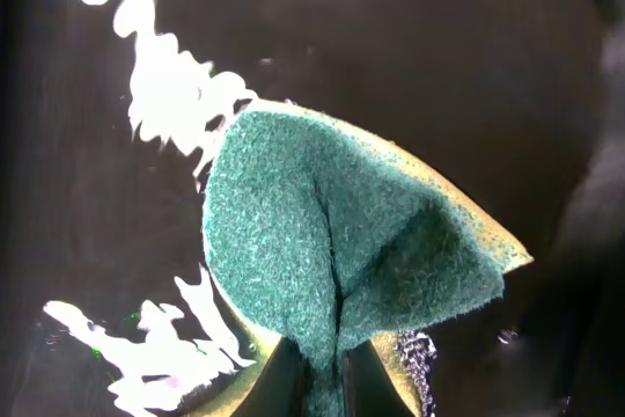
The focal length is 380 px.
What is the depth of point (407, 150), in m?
0.100
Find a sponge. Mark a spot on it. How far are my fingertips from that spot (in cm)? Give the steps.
Where the fingertips would meet: pixel (323, 342), depth ≈ 9.5 cm
Sponge: pixel (347, 260), depth ≈ 9.3 cm
Ahead = object depth - fingertip depth = 9.3 - 9.5 = -0.2 cm
Right of the fingertips ≈ 0.6 cm
Down from the fingertips ≈ -2.1 cm
Distance = √(ahead² + right² + down²) = √((-0.2)² + 0.6² + (-2.1)²) = 2.2 cm
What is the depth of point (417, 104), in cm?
9.9
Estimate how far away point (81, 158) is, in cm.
9.7
